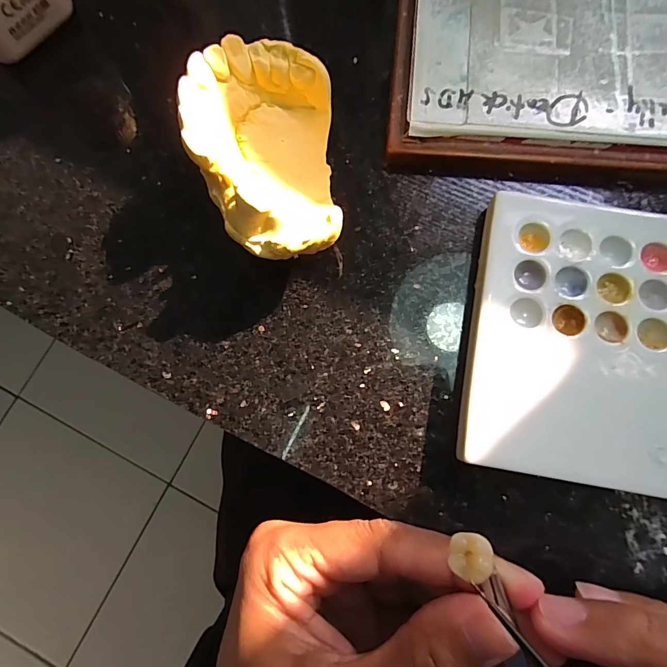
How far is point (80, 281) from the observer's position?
152 millimetres

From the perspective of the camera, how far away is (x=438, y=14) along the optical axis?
154 mm

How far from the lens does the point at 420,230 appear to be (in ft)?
0.503

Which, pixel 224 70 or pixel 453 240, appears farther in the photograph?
pixel 453 240

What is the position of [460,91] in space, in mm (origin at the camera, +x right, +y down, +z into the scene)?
(46, -88, 147)

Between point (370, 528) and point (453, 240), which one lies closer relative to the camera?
point (370, 528)

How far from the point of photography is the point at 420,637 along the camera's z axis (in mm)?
113

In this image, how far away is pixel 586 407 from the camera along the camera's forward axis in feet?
0.423

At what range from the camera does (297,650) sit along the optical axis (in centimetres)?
12.6

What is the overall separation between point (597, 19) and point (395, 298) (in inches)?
5.09

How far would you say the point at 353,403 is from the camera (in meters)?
0.142

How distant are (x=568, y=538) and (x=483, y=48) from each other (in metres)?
0.174

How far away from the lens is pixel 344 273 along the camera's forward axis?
150 millimetres

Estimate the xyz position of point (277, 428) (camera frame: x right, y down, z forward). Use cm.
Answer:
(-2.0, 3.3, 14.0)

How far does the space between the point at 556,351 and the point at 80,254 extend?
0.567 feet

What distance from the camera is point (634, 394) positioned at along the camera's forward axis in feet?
0.423

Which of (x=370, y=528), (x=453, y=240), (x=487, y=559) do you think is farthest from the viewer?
(x=453, y=240)

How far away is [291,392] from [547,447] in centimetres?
8.5

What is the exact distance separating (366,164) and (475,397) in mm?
96

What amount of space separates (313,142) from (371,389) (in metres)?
0.091

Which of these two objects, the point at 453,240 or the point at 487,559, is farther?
the point at 453,240

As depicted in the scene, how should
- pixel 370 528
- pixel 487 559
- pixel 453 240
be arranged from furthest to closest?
pixel 453 240, pixel 370 528, pixel 487 559

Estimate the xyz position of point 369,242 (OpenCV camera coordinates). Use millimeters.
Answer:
(14, -34, 152)
